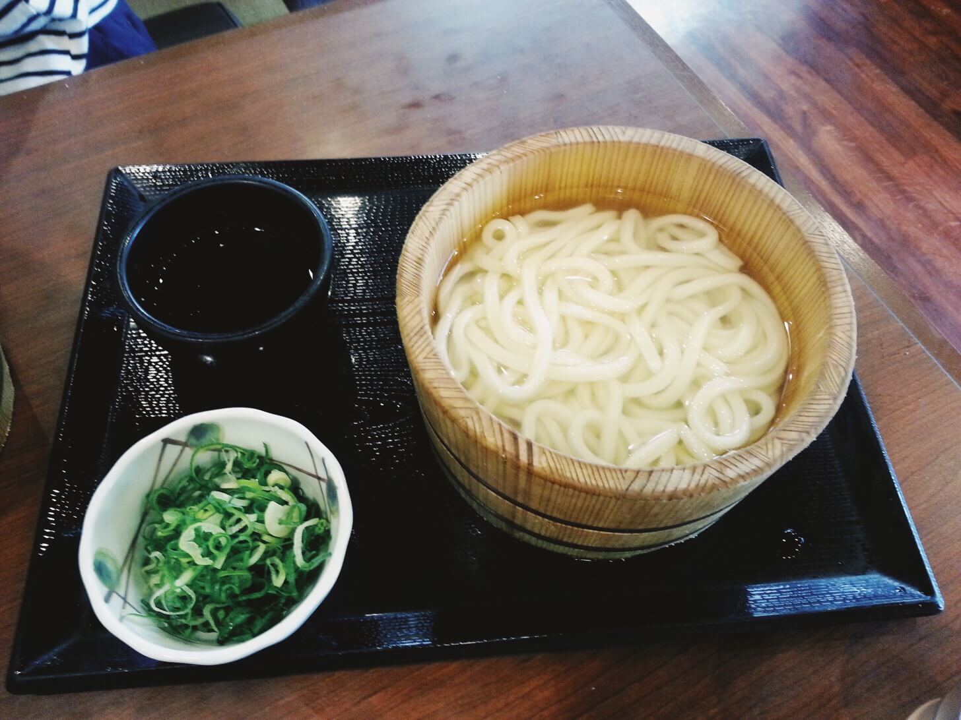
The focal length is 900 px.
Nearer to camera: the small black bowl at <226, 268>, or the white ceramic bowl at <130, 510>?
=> the white ceramic bowl
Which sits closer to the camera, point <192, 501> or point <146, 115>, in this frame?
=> point <192, 501>
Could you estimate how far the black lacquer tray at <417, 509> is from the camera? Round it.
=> 0.44 m
